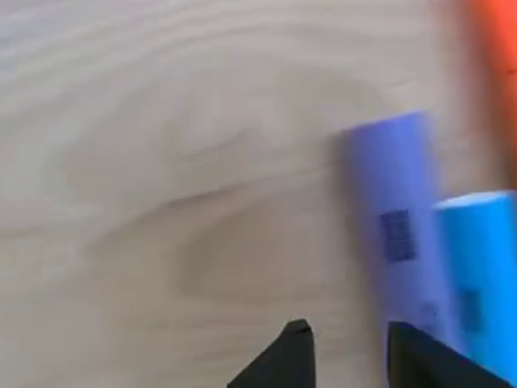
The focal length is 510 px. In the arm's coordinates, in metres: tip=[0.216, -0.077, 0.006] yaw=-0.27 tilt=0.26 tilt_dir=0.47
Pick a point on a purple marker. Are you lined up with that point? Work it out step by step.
Purple marker: at (397, 231)
Where the gripper would land: (325, 315)
Error right in the image: about 0.015 m
Error up in the image: about 0.021 m
Image right, in the arm's axes = (cos(yaw), sin(yaw)) = (cos(-0.27), sin(-0.27)) = (0.964, -0.267)
Image up, in the arm's axes = (-sin(yaw), cos(yaw)) = (0.267, 0.964)
Move = error right * image right + error up * image up = 0.015 * (0.964, -0.267) + 0.021 * (0.267, 0.964) = (0.020, 0.016) m
Goal = tip + move = (0.216, -0.077) + (0.020, 0.016) = (0.236, -0.061) m
Length of the move = sqrt(0.020^2 + 0.016^2) = 0.026 m
Lined up (within 0.02 m)? 0.026 >= 0.02, so no
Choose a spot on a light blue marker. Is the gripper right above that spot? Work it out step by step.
Light blue marker: at (484, 284)
Where the gripper would land: (325, 315)
Error right in the image: about 0.035 m
Error up in the image: about 0.009 m
Image right, in the arm's axes = (cos(yaw), sin(yaw)) = (cos(-0.27), sin(-0.27)) = (0.964, -0.267)
Image up, in the arm's axes = (-sin(yaw), cos(yaw)) = (0.267, 0.964)
Move = error right * image right + error up * image up = 0.035 * (0.964, -0.267) + 0.009 * (0.267, 0.964) = (0.036, -0.001) m
Goal = tip + move = (0.216, -0.077) + (0.036, -0.001) = (0.252, -0.078) m
Length of the move = sqrt(0.036^2 + (-0.001)^2) = 0.036 m
Lined up (within 0.02 m)? 0.036 >= 0.02, so no
